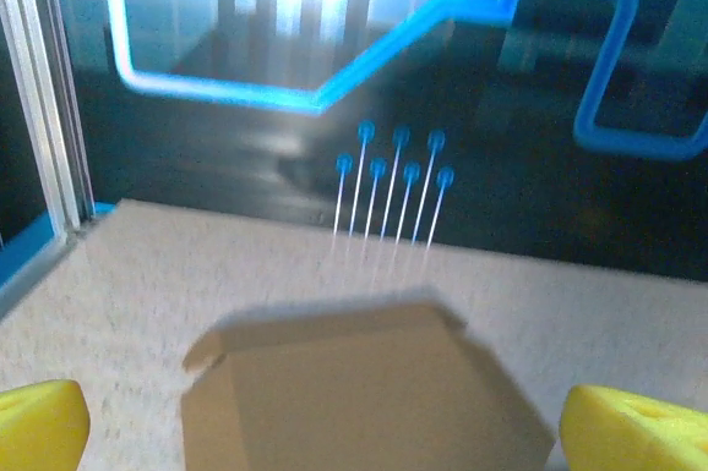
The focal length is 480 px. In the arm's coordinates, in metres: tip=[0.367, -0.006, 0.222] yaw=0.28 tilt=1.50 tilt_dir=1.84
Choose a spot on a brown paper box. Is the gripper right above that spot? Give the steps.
Brown paper box: at (353, 420)
Going straight down, the gripper lands: below the image
Offset right in the image: about 0.045 m
Offset up in the image: about 0.164 m
Image right, in the arm's axes = (cos(yaw), sin(yaw)) = (cos(0.28), sin(0.28)) = (0.961, 0.276)
Image up, in the arm's axes = (-sin(yaw), cos(yaw)) = (-0.276, 0.961)
Move = offset right * image right + offset up * image up = 0.045 * (0.961, 0.276) + 0.164 * (-0.276, 0.961) = (-0.002, 0.170) m
Target = tip + move = (0.367, -0.006) + (-0.002, 0.170) = (0.365, 0.164) m
Distance to move = sqrt((-0.002)^2 + 0.170^2) = 0.170 m
Lined up (within 0.02 m)? 0.170 >= 0.02, so no
